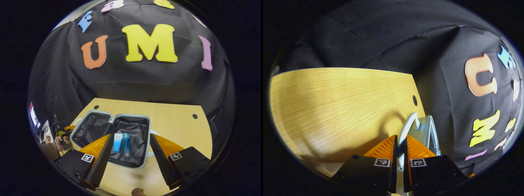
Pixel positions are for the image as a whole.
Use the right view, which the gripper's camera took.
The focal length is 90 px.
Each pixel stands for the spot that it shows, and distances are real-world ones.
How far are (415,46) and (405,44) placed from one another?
55mm

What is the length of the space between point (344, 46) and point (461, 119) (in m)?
0.847

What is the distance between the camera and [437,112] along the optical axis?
477 mm

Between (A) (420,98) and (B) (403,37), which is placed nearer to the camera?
(B) (403,37)

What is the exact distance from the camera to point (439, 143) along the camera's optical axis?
512mm

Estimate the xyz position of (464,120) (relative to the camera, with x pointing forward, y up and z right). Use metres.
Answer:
(0.408, -0.169, 0.461)

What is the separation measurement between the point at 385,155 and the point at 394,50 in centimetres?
53.7

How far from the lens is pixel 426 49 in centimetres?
41.1

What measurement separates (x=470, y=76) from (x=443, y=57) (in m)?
0.214

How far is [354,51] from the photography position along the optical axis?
14.77 inches

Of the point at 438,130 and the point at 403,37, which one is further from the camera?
the point at 438,130

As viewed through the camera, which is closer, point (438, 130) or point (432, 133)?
point (432, 133)

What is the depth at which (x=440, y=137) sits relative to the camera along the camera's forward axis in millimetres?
499

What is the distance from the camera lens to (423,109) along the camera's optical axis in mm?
510

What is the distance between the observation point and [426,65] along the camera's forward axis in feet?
1.466

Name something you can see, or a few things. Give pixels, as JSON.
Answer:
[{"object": "table", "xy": [337, 100]}]

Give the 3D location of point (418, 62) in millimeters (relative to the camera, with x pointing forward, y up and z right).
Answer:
(463, 237, 139)

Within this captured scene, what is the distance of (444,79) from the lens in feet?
1.401
